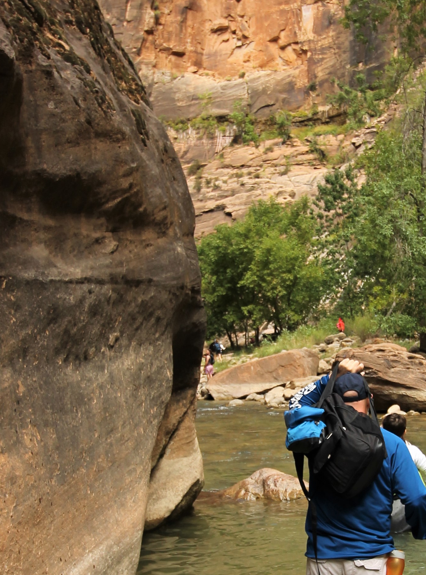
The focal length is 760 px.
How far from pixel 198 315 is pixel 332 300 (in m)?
18.6

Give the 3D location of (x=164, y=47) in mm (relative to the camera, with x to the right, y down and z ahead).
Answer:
(-3436, -16972, 53152)

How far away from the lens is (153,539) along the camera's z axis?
22.3 feet

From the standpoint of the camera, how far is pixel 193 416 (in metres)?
7.09

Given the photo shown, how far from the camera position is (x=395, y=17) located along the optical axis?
23.8 metres

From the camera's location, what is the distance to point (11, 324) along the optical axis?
3.50m

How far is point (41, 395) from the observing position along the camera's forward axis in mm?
3688

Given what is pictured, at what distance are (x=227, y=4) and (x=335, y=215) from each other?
101 feet

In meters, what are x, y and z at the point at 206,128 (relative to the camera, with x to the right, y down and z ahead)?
(-0.42, -10.52, 49.54)

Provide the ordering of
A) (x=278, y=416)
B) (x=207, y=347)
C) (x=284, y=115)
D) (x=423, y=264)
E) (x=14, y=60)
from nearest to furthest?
1. (x=14, y=60)
2. (x=278, y=416)
3. (x=423, y=264)
4. (x=207, y=347)
5. (x=284, y=115)

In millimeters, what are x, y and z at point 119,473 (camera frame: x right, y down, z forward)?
(-542, 1090, 4509)

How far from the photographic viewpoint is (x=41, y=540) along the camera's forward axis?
3483 mm

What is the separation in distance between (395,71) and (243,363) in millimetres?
11015

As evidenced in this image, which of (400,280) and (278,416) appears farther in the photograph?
(400,280)

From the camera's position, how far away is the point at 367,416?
153 inches

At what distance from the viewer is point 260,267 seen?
29.3m

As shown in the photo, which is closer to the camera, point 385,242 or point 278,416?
point 278,416

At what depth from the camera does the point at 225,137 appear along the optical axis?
49.5 meters

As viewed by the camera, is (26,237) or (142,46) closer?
(26,237)

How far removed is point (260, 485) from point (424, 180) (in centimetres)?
1394

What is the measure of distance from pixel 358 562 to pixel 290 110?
47.2m

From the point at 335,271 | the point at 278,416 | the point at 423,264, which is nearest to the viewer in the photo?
the point at 278,416

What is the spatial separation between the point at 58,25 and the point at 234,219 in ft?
116
